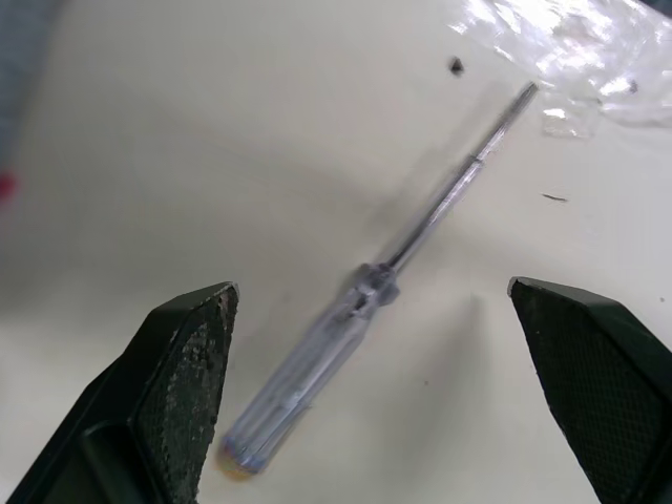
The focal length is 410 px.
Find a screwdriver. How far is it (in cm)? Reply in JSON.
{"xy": [255, 436], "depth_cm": 10.8}
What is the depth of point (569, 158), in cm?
11.0
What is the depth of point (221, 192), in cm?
10.5
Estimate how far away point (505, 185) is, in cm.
11.0
